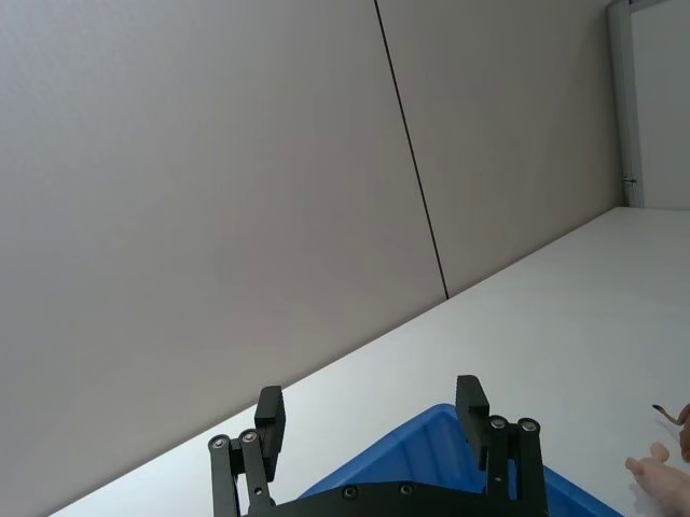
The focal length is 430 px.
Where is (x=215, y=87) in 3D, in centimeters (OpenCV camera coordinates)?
(-14.4, -18.0, 46.3)

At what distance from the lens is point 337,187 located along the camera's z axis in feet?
1.790

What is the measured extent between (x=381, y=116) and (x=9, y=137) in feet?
1.321

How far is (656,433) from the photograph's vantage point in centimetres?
34.0

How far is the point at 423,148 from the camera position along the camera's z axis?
1.959 ft

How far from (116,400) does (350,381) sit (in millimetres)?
260

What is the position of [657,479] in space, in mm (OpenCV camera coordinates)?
(196, 144, 266)

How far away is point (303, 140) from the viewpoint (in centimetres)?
51.7

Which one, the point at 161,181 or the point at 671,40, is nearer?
the point at 161,181

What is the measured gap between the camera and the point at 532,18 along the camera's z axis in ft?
2.121

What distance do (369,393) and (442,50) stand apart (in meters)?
0.468

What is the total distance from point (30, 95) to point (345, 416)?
1.450ft

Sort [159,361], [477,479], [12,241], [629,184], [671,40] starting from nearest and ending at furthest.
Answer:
[477,479] < [12,241] < [159,361] < [671,40] < [629,184]

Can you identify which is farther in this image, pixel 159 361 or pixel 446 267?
pixel 446 267

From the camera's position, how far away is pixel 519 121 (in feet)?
2.186

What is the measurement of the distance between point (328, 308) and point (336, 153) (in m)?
0.202

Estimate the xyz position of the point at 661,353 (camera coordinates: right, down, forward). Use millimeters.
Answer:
(314, 102, 420)

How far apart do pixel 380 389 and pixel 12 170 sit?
1.413 feet

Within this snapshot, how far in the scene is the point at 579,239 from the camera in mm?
719

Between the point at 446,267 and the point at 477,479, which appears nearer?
the point at 477,479

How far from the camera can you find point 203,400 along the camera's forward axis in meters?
0.500

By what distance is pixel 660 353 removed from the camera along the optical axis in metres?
0.421

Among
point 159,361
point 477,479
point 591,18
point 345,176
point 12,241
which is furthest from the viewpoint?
point 591,18
